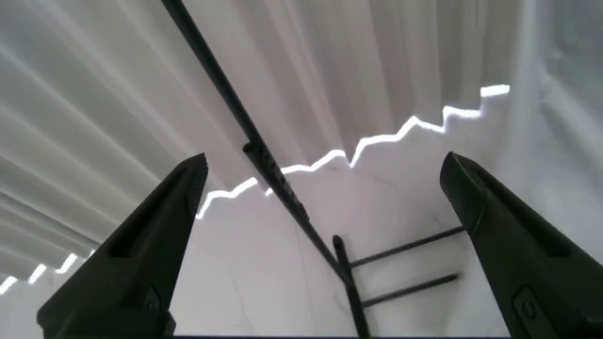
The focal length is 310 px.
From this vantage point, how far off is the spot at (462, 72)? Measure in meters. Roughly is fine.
approximately 1.19m
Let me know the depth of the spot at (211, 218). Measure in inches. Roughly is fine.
approximately 56in
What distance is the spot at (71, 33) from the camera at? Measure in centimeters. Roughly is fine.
approximately 87cm
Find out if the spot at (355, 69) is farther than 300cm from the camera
nope
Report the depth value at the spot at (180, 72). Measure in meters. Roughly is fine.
approximately 1.01m
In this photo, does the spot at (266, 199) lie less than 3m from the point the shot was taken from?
yep
